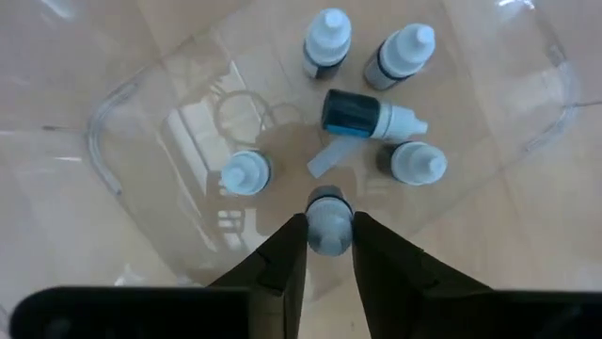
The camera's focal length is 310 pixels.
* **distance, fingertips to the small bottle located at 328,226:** 0.015 metres
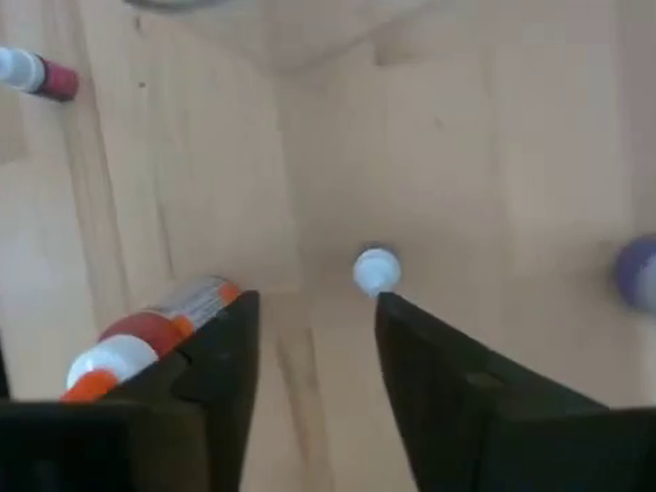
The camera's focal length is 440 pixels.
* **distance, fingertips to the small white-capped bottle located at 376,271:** 0.084 metres
